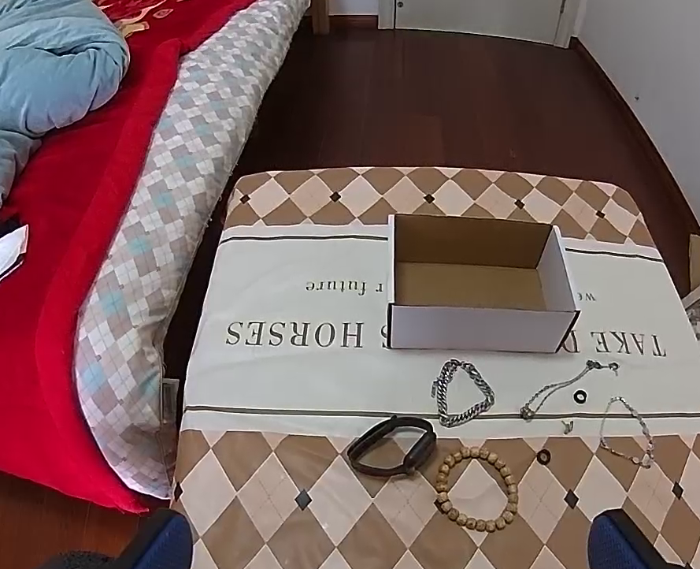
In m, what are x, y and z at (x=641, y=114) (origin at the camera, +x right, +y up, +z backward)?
(1.029, 0.671, -1.464)

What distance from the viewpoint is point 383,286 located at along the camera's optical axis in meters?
0.527

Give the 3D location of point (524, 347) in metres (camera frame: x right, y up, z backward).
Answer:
(0.175, -0.060, -0.460)

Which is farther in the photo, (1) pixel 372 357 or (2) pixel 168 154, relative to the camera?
(2) pixel 168 154

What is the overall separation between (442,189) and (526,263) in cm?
16.0

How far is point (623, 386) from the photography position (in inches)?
17.12

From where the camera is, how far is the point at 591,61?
1.859m

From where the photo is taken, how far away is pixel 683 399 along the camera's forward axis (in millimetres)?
422

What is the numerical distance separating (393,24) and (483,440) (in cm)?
222.5

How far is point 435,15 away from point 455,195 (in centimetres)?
189.3

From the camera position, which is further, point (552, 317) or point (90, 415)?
point (90, 415)

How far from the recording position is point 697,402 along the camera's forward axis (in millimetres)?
418

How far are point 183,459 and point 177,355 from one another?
0.230 meters

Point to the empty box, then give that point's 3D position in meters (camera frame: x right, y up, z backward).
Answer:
(479, 285), at (0.142, 0.001, -0.522)

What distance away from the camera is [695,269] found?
2.700 feet

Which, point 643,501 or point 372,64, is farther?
point 372,64

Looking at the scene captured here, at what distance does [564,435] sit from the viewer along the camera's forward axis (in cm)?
40.6

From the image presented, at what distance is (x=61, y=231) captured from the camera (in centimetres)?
54.4

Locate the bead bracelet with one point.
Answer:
(478, 490)
